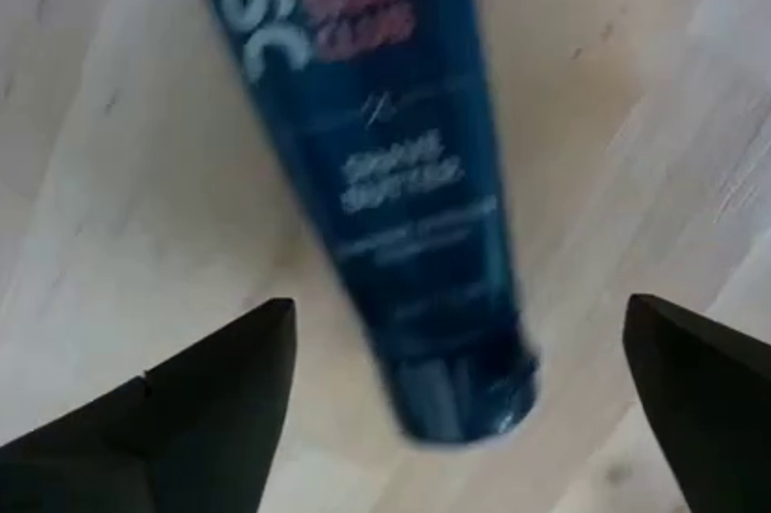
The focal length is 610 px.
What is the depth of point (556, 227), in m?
0.123
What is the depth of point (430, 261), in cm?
9.6
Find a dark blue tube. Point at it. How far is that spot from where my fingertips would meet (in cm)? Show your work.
Where the fingertips would meet: pixel (476, 331), depth ≈ 10.9 cm
Dark blue tube: pixel (355, 157), depth ≈ 9.3 cm
Forward = object depth − fingertip depth = 9.3 − 10.9 = -1.6 cm
Right of the fingertips ≈ -2.0 cm
Down from the fingertips ≈ -2.9 cm
Distance = √(forward² + right² + down²) = √((-1.6)² + (-2.0)² + (-2.9)²) = 3.9 cm
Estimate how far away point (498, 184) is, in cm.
9.9
